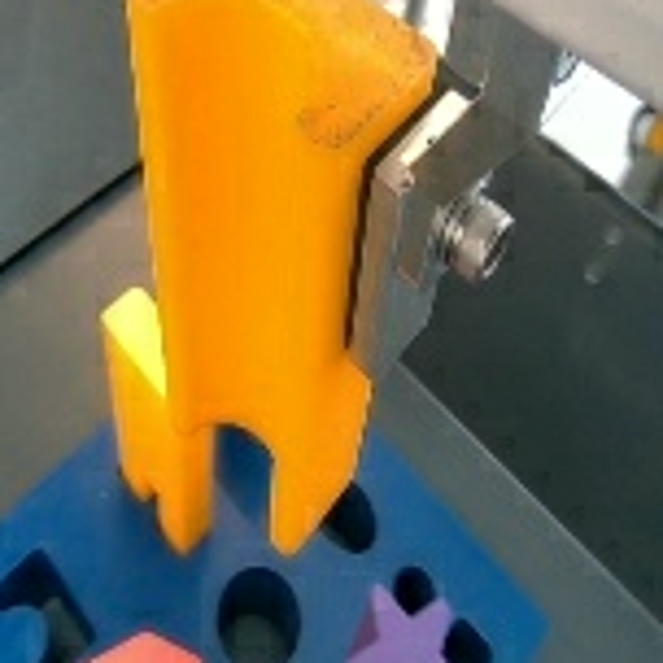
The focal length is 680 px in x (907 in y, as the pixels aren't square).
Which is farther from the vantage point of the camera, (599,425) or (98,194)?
(98,194)

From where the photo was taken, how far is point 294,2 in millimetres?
122

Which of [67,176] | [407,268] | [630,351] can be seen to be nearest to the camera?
[407,268]

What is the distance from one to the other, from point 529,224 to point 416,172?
32.2cm

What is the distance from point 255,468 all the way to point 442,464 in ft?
0.47

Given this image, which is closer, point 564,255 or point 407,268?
point 407,268

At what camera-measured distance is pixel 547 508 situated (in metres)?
0.46

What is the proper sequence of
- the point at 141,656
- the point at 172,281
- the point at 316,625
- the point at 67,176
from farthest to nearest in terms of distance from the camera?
the point at 67,176
the point at 316,625
the point at 141,656
the point at 172,281

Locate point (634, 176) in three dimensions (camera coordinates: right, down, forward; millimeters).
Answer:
(173, -67, 414)

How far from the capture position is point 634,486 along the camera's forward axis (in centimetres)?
41.6

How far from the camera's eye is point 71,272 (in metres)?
0.49

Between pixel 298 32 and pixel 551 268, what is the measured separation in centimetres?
32.2

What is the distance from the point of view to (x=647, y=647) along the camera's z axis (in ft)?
1.38

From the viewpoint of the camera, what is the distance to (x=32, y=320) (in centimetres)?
46.0

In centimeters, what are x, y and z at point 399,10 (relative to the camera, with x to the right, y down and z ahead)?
(4.6, -16.9, 49.2)

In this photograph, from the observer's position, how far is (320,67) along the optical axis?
117 mm

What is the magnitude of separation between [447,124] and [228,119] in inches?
1.76

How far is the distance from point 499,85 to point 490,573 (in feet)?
0.99

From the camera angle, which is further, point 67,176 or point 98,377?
point 67,176

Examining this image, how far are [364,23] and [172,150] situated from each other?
42mm

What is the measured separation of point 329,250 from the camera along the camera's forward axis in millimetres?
122

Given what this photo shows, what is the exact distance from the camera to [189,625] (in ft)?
1.08

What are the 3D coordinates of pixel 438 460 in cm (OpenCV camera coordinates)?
(7.0, 6.4, 46.0)
